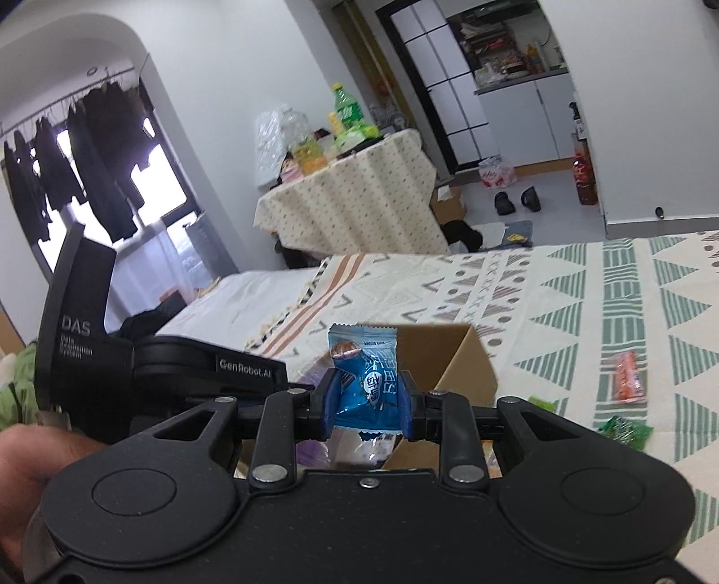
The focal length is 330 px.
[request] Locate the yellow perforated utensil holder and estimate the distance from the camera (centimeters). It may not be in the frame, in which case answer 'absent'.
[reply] absent
[request] Please tell me the depth of the patterned bedspread at [561, 306] as seen from the camera. It may not be in the frame, in which case answer 'absent'.
[reply] 38.6 cm.
[request] From this vantage point, how far off is the draped table? It may not be in the frame, in which case answer 'absent'.
[reply] 87.7 cm.
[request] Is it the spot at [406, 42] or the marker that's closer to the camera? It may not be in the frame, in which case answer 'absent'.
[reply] absent
[request] Find a cardboard box. Give the pixel, then the depth in centimeters. It may not be in the frame, in which case answer 'absent'.
[reply] [454, 359], 24.4 cm
